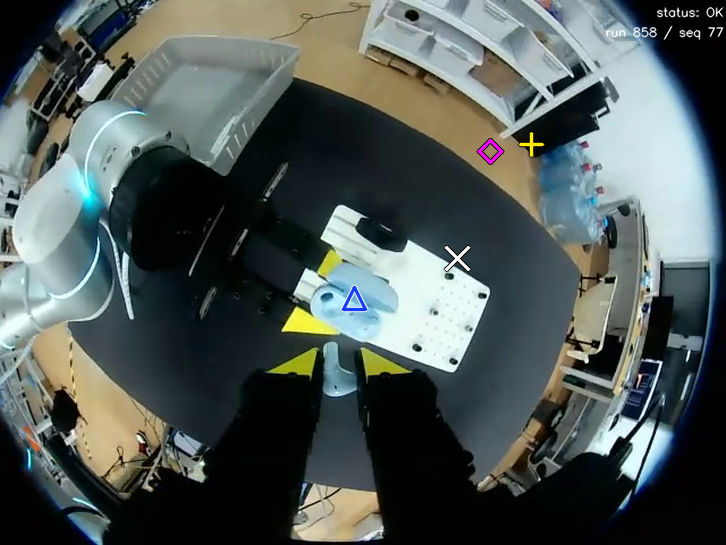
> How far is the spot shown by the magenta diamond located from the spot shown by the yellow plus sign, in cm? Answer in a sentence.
It's about 45.7 cm.
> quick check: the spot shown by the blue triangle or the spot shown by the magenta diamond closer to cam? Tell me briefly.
Looks like the spot shown by the blue triangle.
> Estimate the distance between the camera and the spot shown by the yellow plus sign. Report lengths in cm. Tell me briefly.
122.6 cm from the camera.
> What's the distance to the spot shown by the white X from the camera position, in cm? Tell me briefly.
Around 36.3 cm.
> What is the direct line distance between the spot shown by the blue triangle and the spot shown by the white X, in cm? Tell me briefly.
Somewhere around 27.9 cm.
